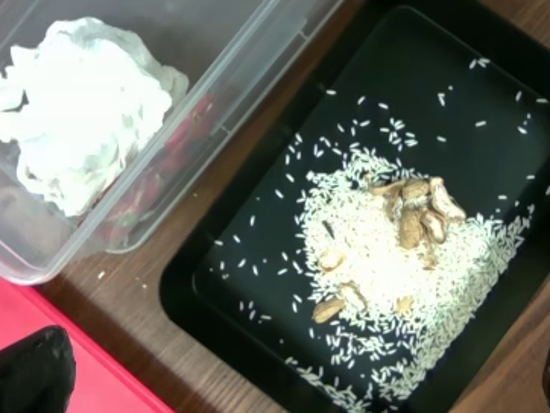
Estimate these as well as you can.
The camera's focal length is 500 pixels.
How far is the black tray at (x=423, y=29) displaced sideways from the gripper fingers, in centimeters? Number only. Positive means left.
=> -7.7
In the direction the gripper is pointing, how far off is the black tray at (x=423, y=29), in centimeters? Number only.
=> 27.6
